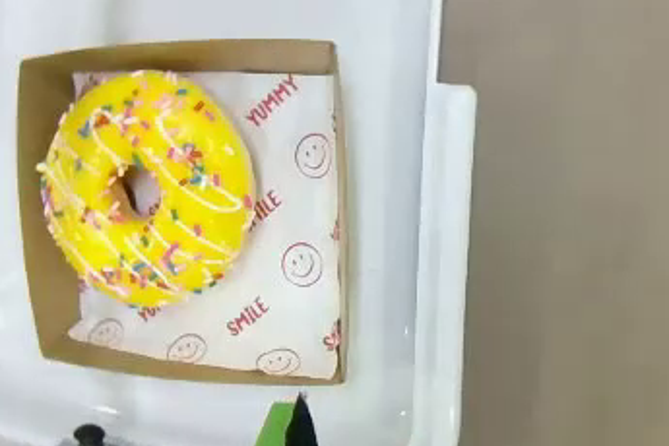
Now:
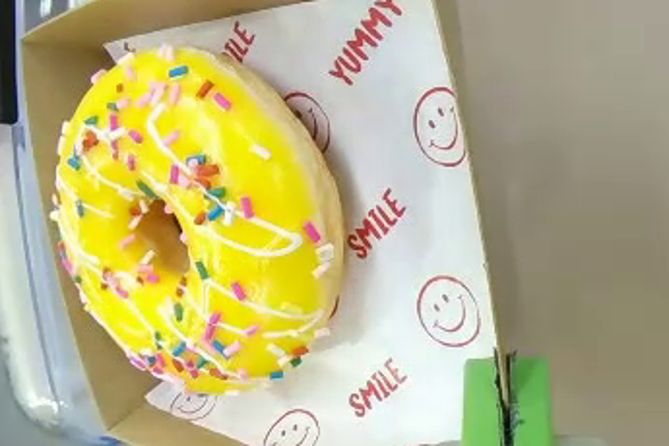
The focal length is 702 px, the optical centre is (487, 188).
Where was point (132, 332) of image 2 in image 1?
moved
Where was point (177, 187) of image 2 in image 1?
moved
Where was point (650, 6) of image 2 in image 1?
out of view
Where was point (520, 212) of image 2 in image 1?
[569, 287]
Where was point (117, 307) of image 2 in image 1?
moved
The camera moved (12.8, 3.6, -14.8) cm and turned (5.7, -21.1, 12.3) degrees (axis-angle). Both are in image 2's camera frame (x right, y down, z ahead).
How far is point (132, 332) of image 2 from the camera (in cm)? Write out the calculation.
In image 1: it moved, so can't triangulate
Depth by eye ≈ 16.7 cm
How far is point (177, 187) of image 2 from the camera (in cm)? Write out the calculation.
In image 1: it moved, so can't triangulate
Depth by eye ≈ 15.1 cm
